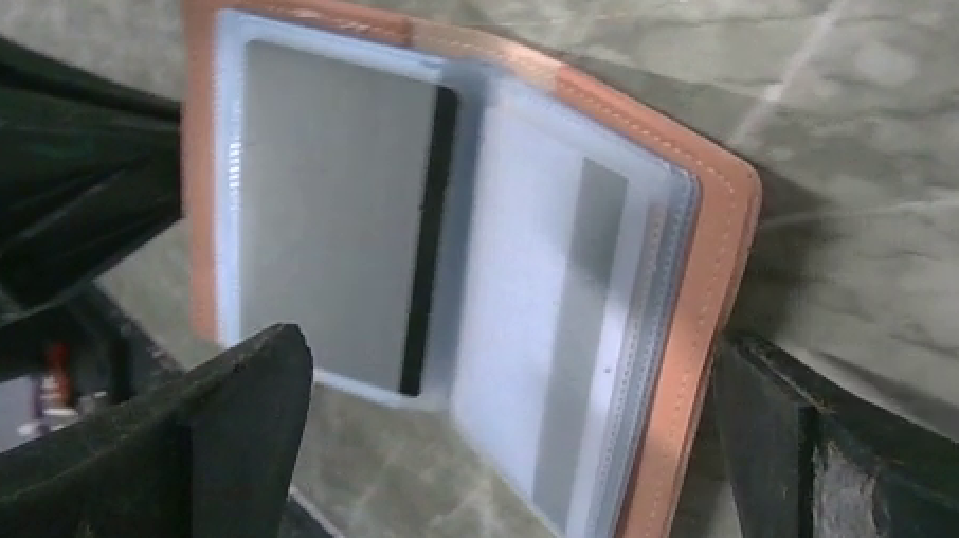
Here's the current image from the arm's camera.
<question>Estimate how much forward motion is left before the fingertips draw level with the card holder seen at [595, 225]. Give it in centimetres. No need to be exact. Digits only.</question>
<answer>2</answer>
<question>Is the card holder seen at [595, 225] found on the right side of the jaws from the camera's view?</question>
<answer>Yes.</answer>
